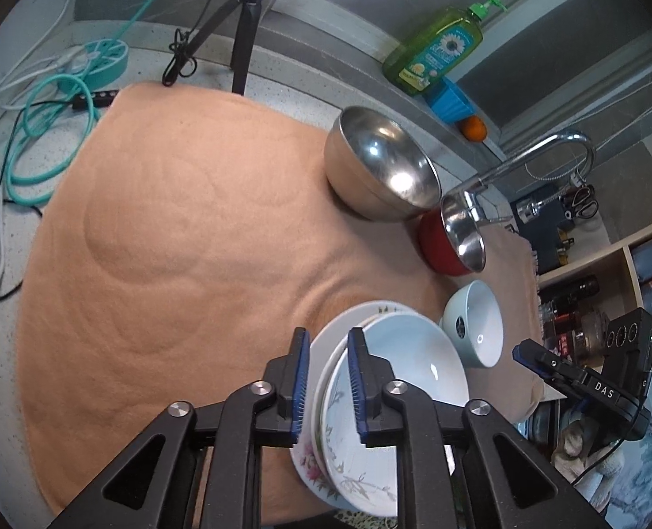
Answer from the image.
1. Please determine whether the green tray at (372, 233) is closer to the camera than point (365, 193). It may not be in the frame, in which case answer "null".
null
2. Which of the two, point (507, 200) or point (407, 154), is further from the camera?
point (507, 200)
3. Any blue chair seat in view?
no
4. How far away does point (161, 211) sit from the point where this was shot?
roughly 186 mm
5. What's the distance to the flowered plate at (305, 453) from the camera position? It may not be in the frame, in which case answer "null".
roughly 158 mm
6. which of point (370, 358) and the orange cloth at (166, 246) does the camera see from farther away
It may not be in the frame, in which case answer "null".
the orange cloth at (166, 246)
